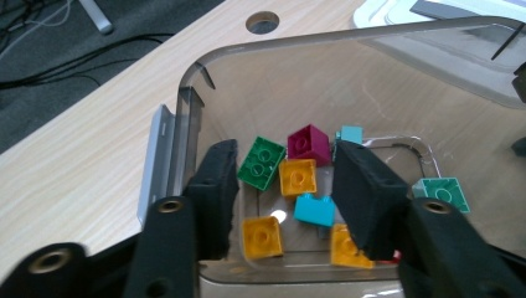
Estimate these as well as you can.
1. I want the one farther from the camera, the brick at pixel (x=298, y=178) or the bin at pixel (x=383, y=80).
[A] the brick
[B] the bin
[A]
2. The brick at pixel (x=298, y=178): how wide?
[A] 18 millimeters
[B] 34 millimeters
[B]
